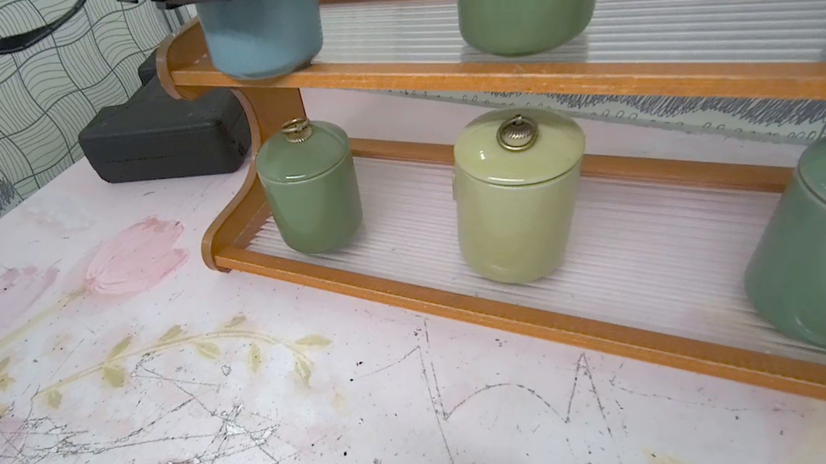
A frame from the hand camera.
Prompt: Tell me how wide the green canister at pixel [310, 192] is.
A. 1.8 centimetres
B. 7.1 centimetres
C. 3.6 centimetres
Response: B. 7.1 centimetres

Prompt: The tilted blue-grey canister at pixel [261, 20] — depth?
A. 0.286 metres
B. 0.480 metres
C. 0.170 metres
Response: A. 0.286 metres

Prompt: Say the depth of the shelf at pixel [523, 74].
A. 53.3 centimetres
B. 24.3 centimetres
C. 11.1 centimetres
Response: B. 24.3 centimetres

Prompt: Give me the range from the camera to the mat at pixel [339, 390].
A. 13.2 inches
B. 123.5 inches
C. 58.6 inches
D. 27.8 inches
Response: A. 13.2 inches

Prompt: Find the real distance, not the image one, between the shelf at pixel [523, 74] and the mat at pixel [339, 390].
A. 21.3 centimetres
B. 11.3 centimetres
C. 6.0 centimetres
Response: A. 21.3 centimetres

